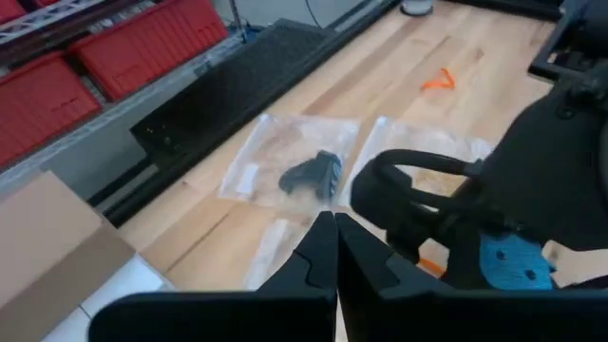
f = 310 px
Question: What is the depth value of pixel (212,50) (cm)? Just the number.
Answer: 131.1

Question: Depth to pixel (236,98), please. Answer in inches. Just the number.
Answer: 30.3

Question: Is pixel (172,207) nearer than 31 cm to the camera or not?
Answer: no

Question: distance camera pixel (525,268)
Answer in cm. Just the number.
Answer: 17.9

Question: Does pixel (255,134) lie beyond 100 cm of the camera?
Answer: no

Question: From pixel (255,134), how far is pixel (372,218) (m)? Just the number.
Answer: 0.277

